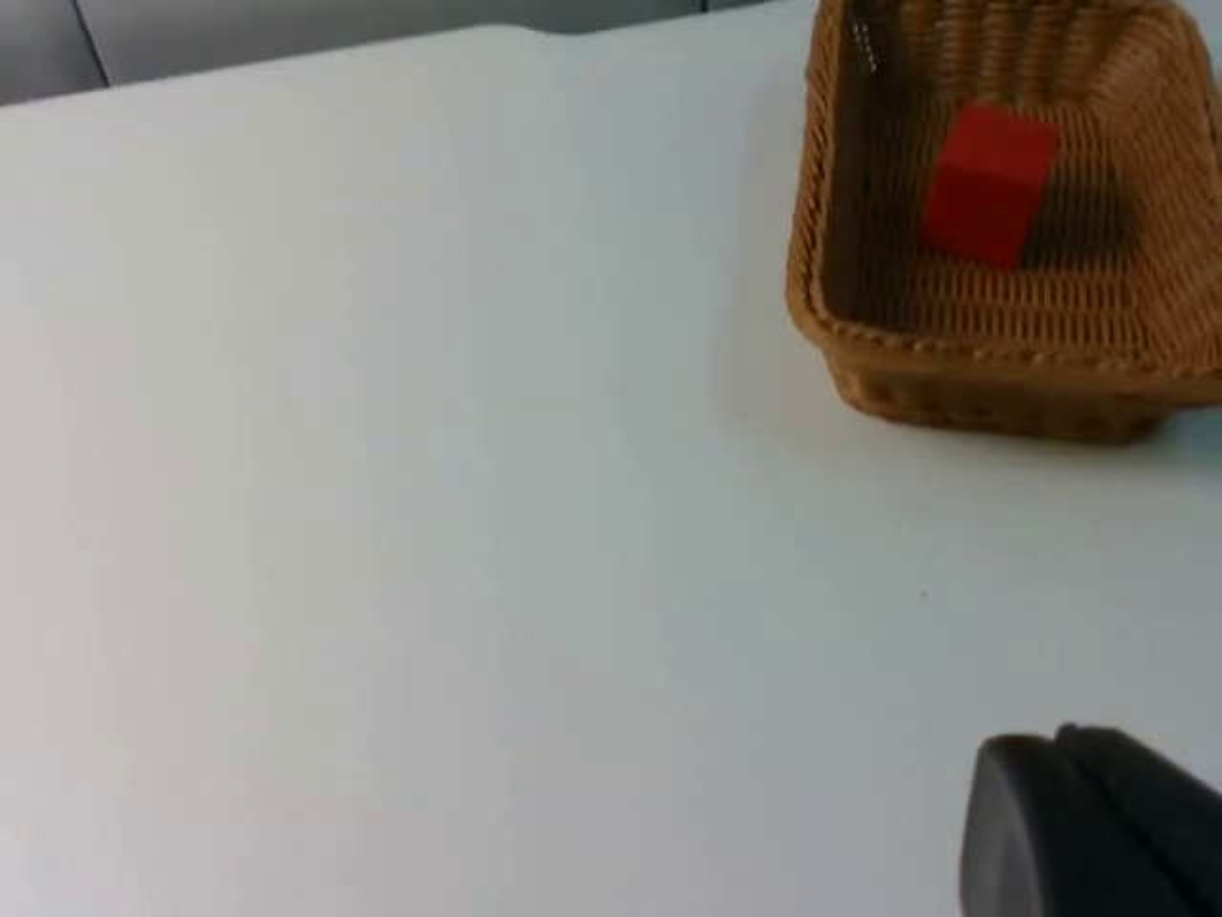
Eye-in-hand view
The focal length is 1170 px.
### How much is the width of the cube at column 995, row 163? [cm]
4.9 centimeters.

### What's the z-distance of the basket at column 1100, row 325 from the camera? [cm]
55.7 centimeters.

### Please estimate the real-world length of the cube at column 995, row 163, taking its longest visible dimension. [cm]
7.0 centimeters.

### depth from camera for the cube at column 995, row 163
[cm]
55.3 centimeters.

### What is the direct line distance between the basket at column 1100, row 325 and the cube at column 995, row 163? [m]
0.091 meters.

